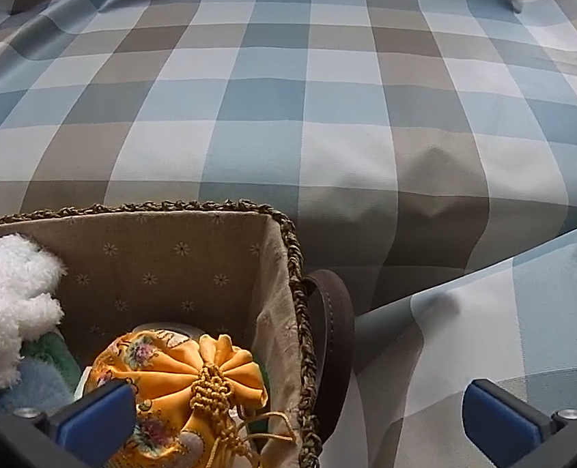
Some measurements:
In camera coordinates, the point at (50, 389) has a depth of 22.6 cm.
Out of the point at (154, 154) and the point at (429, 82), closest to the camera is the point at (154, 154).
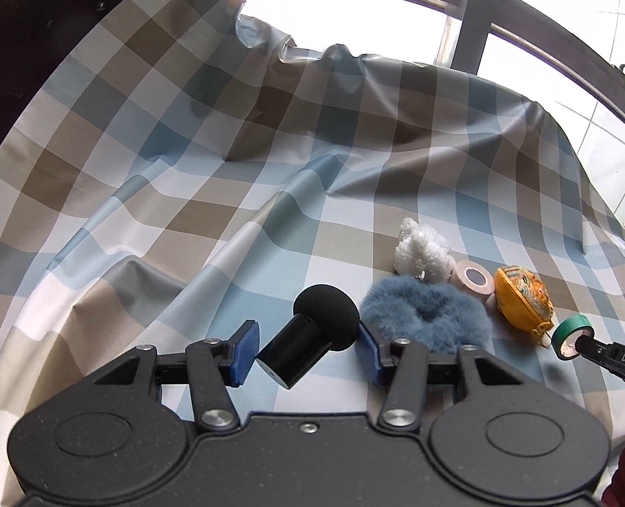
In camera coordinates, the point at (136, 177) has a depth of 32.6 cm.
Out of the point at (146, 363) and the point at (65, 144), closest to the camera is the point at (146, 363).
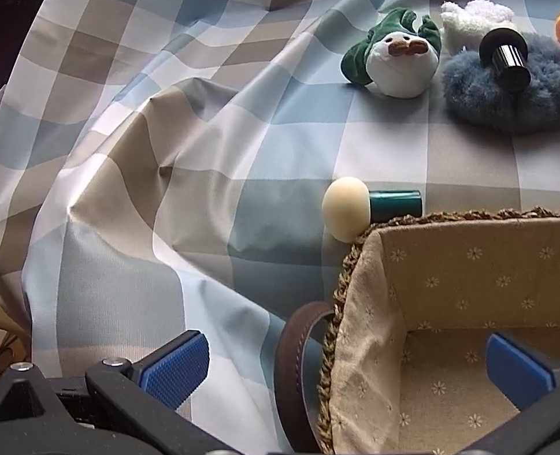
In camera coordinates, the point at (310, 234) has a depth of 27.1 cm.
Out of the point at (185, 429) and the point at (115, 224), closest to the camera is the point at (185, 429).
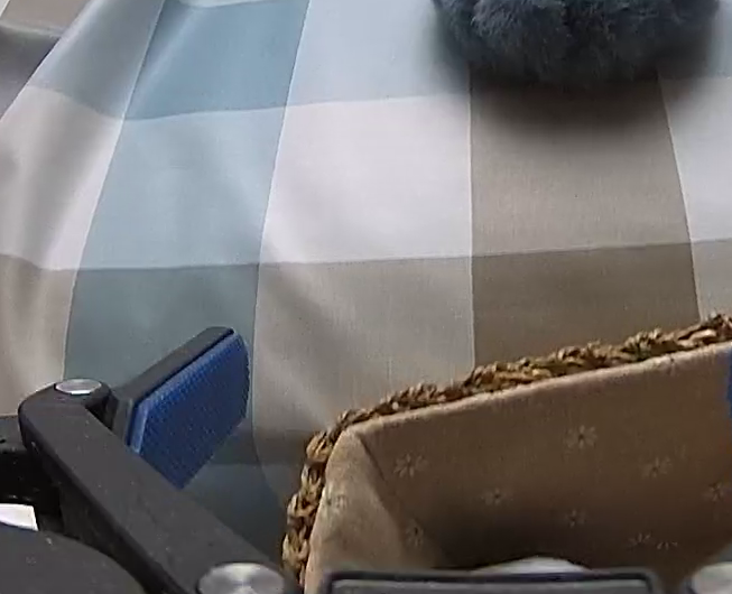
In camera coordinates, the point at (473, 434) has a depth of 21.1 cm.
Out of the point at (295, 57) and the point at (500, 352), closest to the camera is the point at (500, 352).
